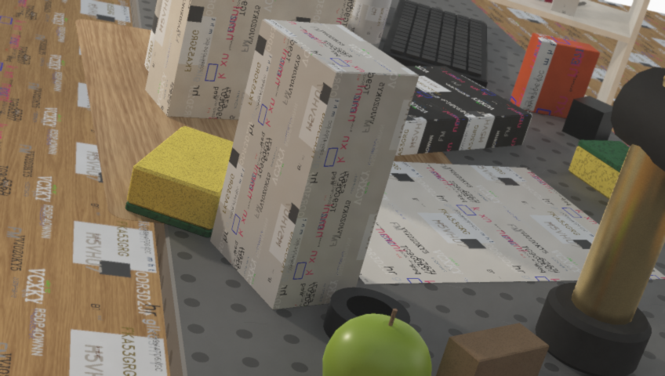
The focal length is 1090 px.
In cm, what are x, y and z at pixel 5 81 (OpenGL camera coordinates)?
(-82.1, 26.7, -273.8)

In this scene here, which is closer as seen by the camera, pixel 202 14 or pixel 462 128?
pixel 202 14

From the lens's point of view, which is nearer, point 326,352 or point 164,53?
point 326,352

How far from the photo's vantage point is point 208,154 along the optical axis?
815mm

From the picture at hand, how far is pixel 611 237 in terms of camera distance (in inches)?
28.10

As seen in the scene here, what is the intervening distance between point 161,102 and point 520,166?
359 millimetres

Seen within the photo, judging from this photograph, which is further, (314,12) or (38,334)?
(38,334)

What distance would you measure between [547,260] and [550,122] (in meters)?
0.386

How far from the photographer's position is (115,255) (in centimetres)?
208.6

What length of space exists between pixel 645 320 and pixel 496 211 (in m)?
0.229

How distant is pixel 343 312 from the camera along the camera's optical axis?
2.247 ft

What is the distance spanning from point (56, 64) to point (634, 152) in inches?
96.43

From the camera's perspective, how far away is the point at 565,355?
73.0 centimetres

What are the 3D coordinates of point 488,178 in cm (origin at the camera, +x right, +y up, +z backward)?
(14.7, 0.8, -102.3)

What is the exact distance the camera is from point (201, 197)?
76.0 centimetres

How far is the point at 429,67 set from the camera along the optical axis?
119.0 centimetres

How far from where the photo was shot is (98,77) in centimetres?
100.8
